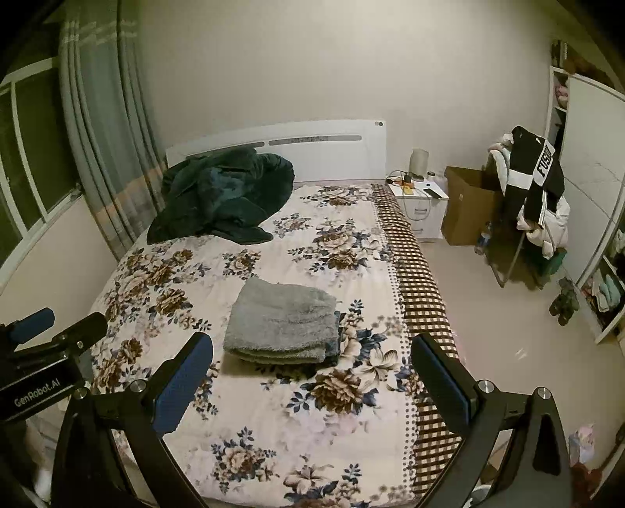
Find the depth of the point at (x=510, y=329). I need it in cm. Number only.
127.3
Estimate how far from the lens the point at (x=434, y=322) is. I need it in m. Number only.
0.856
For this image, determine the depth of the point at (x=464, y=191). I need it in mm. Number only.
1639
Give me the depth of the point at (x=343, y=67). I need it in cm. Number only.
135.7
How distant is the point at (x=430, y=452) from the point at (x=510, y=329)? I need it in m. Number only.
1.334
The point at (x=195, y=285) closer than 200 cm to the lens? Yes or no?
Yes.
